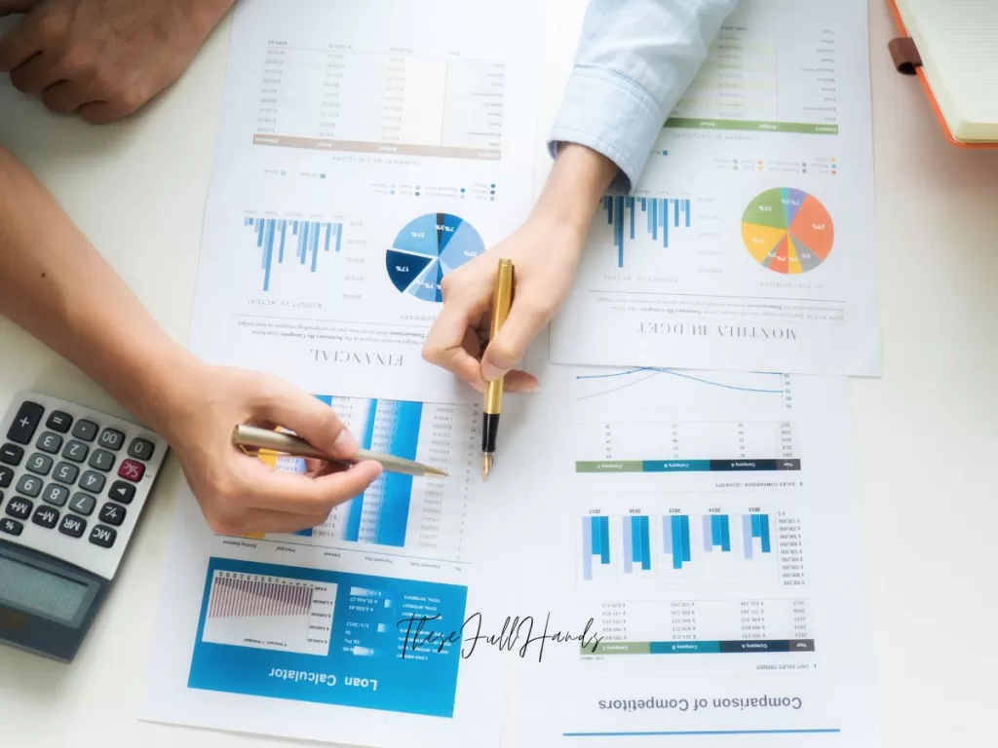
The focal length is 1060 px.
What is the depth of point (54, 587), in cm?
62.6
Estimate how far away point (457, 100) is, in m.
0.717
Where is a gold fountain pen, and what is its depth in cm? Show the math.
Location: (496, 385)
Opposite edges: (484, 479), (506, 259)
Apparent size = √((506 − 484)² + (479 − 259)²) = 221 px
Physical size ≈ 13.3 cm
Depth = focal length × physical size / apparent size = 1060 × 13.3 / 221 = 63.8 cm
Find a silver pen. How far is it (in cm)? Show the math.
Location: (308, 450)
Opposite edges: (233, 433), (446, 473)
Apparent size = √((446 − 233)² + (473 − 433)²) = 217 px
Physical size ≈ 12.5 cm
Depth = focal length × physical size / apparent size = 1060 × 12.5 / 217 = 61.1 cm
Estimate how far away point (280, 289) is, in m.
0.688
